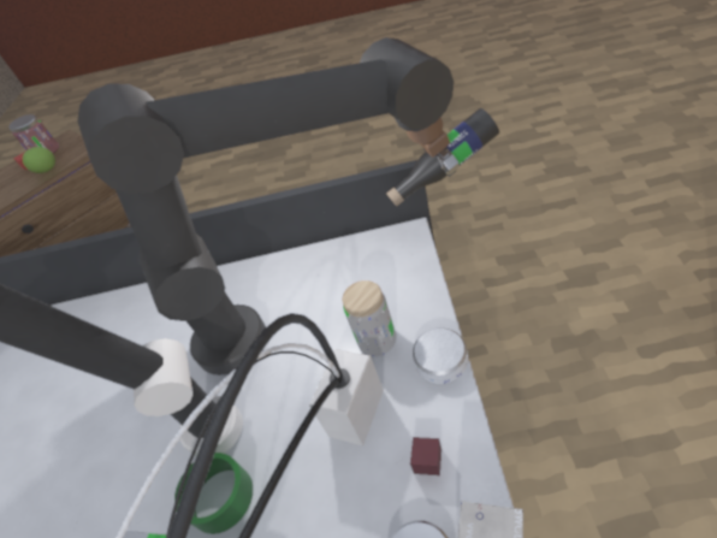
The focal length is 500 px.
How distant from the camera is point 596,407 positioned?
4.395 ft

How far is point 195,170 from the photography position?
2.56 m

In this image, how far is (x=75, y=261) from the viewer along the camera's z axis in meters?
1.04

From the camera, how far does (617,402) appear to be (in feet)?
4.38

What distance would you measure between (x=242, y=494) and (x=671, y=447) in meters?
1.09

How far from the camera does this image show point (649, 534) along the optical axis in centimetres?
112.7

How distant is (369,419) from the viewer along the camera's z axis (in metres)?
0.76

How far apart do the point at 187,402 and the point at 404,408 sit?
306 millimetres

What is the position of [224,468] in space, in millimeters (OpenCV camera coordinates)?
(-193, 290, 767)

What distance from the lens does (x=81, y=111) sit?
62.6 centimetres

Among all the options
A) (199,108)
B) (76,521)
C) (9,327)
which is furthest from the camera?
(76,521)

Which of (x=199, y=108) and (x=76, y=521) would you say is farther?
(x=76, y=521)

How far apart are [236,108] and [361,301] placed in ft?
1.05

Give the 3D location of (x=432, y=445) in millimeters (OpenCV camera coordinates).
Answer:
(101, 238, 685)

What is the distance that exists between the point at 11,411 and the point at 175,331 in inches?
11.53

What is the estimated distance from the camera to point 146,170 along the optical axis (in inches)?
24.12

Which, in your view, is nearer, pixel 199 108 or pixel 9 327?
pixel 9 327

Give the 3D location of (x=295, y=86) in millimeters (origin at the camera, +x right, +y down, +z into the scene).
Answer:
(-80, -235, 644)

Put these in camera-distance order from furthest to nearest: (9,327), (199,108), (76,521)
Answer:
1. (76,521)
2. (199,108)
3. (9,327)

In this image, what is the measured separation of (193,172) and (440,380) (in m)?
2.12

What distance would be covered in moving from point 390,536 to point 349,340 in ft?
1.03

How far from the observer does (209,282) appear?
0.76 meters
